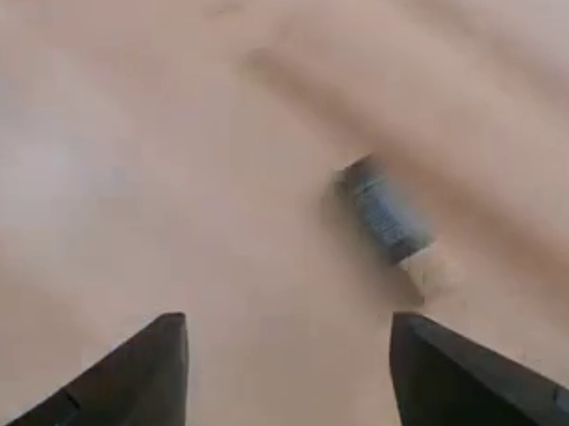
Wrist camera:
<question>Q: distance between point (499, 225) and point (126, 99)?
Options: 23.8 cm | 11.9 cm | 47.3 cm | 6.0 cm</question>
<answer>11.9 cm</answer>
<question>What's the depth of point (91, 65) in this frame?
Options: 9.5 cm | 39.6 cm | 19.4 cm</question>
<answer>19.4 cm</answer>
<question>the depth at point (499, 225)?
Options: 28.1 cm | 17.5 cm</question>
<answer>17.5 cm</answer>
<question>In this photo, does point (126, 99) lie less than 8 cm from the point the shot was taken from?
Options: Yes | No</question>
<answer>No</answer>
<question>I'd like the distance from the camera to point (49, 371).
Options: 17.7 cm | 30.9 cm</question>
<answer>17.7 cm</answer>
<question>So is point (475, 65) further from the camera than 7.9 cm, would you say?
Options: No | Yes</question>
<answer>Yes</answer>
<question>Based on this photo, what's the distance between point (475, 65) and point (91, 65)?
Options: 6.2 cm | 23.2 cm | 12.0 cm</question>
<answer>12.0 cm</answer>
